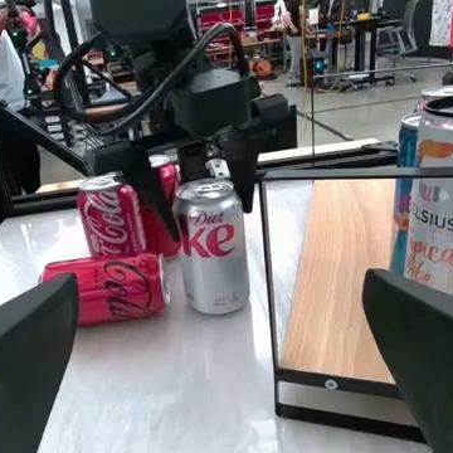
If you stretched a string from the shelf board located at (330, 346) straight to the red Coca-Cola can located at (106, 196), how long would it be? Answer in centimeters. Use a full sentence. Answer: The actual distance between the shelf board located at (330, 346) and the red Coca-Cola can located at (106, 196) is close to 25.4 cm.
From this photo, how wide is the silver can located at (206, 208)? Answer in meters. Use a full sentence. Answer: For the silver can located at (206, 208), the width is 0.058 m.
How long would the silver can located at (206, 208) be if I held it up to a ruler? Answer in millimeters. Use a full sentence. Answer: In real life, the silver can located at (206, 208) is about 131 mm long.
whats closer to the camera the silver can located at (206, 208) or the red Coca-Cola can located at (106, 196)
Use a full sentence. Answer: Measured from the camera, the closer of the silver can located at (206, 208) and the red Coca-Cola can located at (106, 196) is the silver can.
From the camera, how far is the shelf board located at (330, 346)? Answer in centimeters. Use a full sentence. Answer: Looking through the camera, the shelf board located at (330, 346) is about 28.3 cm away.
